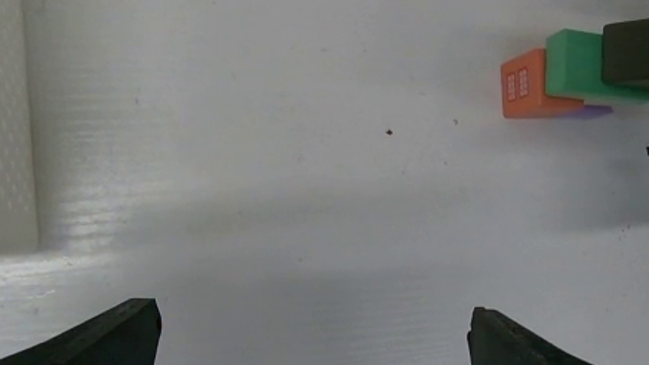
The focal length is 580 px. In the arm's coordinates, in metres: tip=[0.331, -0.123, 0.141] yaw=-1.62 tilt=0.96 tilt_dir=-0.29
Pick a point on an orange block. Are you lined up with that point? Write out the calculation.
Orange block: pixel (526, 100)
Spot straight below the gripper: (232, 297)
Error right in the picture ~ 0.144 m
Error up in the picture ~ 0.101 m
Picture right, in the arm's axes = (cos(yaw), sin(yaw)) = (cos(-1.62), sin(-1.62)) = (-0.049, -0.999)
Picture up, in the arm's axes = (-sin(yaw), cos(yaw)) = (0.999, -0.049)
Move = error right * picture right + error up * picture up = 0.144 * (-0.049, -0.999) + 0.101 * (0.999, -0.049) = (0.094, -0.149) m
Target = tip + move = (0.331, -0.123) + (0.094, -0.149) = (0.425, -0.272) m
Length of the move = sqrt(0.094**2 + (-0.149)**2) = 0.176 m
Lined up (within 0.02 m)? 0.176 >= 0.02, so no
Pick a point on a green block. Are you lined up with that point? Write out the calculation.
Green block: pixel (575, 54)
Spot straight below the gripper: (232, 297)
Error right in the picture ~ 0.153 m
Error up in the picture ~ 0.118 m
Picture right, in the arm's axes = (cos(yaw), sin(yaw)) = (cos(-1.62), sin(-1.62)) = (-0.049, -0.999)
Picture up, in the arm's axes = (-sin(yaw), cos(yaw)) = (0.999, -0.049)
Move = error right * picture right + error up * picture up = 0.153 * (-0.049, -0.999) + 0.118 * (0.999, -0.049) = (0.110, -0.159) m
Target = tip + move = (0.331, -0.123) + (0.110, -0.159) = (0.441, -0.282) m
Length of the move = sqrt(0.110**2 + (-0.159)**2) = 0.193 m
Lined up (within 0.02 m)? 0.193 >= 0.02, so no
